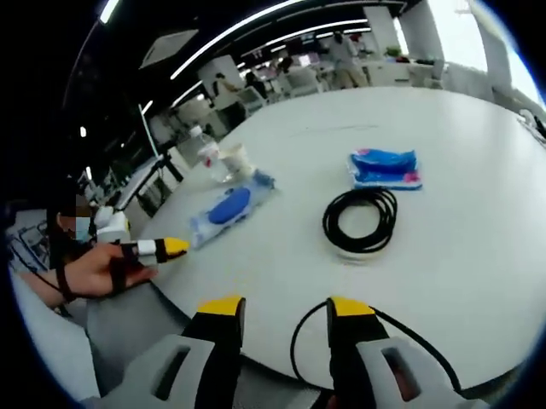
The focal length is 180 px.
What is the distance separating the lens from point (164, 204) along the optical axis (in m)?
0.596

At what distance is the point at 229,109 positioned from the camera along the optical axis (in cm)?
280.1

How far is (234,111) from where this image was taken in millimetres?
2819

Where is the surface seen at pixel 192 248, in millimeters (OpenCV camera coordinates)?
(-191, 77, 349)

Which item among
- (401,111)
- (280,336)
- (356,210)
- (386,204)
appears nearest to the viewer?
(280,336)

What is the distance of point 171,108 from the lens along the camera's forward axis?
3.777 meters

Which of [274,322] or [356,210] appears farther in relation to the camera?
[356,210]

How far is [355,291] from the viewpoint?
18.4cm

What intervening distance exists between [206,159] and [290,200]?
0.262 meters

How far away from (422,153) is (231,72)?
4.799m

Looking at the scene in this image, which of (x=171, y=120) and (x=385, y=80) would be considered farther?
(x=171, y=120)

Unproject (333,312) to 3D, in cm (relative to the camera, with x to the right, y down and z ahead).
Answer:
(2.8, 5.3, 8.2)

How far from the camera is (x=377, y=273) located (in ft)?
0.613

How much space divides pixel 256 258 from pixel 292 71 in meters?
2.720

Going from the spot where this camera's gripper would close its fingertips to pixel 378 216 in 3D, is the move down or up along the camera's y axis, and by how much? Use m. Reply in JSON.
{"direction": "up", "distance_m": 0.049}

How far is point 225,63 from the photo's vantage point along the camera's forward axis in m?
3.142

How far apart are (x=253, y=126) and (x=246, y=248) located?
2.333 ft

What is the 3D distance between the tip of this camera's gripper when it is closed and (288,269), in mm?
114

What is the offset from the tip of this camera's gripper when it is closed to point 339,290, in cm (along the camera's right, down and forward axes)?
(5.7, 3.8, 6.5)

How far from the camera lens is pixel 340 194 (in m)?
0.270

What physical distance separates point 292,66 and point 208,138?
248.1 cm

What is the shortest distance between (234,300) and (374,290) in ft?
0.535

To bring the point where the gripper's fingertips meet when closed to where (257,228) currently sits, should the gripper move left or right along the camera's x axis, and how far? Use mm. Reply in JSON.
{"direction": "left", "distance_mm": 54}

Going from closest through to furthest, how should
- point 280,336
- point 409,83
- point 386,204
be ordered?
point 280,336 < point 386,204 < point 409,83

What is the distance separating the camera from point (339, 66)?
185.9cm

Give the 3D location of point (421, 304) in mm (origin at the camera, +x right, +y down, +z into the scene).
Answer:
(157, 103, 136)

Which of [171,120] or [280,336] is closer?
[280,336]
